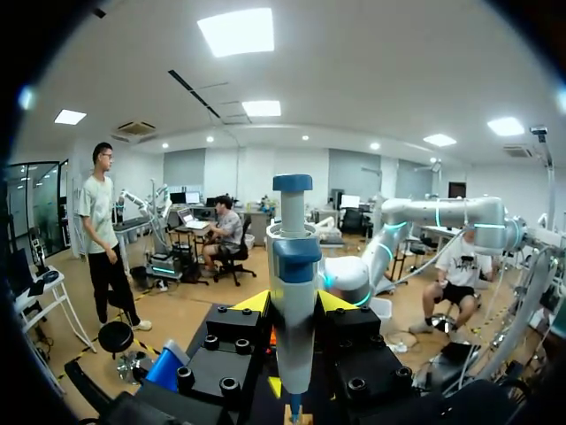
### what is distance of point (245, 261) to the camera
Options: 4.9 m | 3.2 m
3.2 m

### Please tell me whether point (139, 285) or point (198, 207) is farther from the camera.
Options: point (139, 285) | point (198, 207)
point (198, 207)

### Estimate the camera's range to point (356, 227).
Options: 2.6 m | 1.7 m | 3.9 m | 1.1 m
3.9 m

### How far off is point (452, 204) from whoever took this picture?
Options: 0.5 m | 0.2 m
0.5 m

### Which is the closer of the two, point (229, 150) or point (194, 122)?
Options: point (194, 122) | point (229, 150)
point (194, 122)

